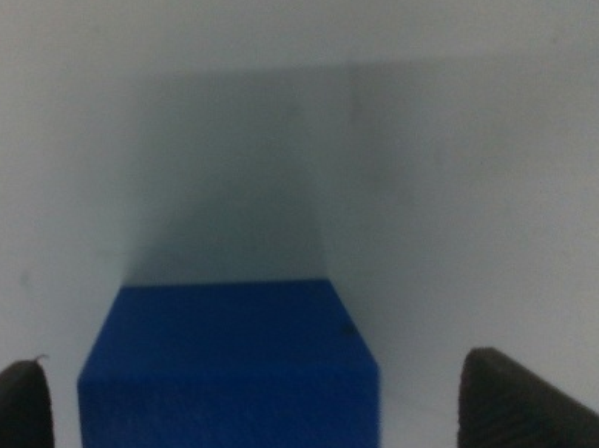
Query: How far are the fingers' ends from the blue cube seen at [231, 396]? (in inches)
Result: Measured from the fingertips, the blue cube seen at [231, 396] is 0.3 inches away.
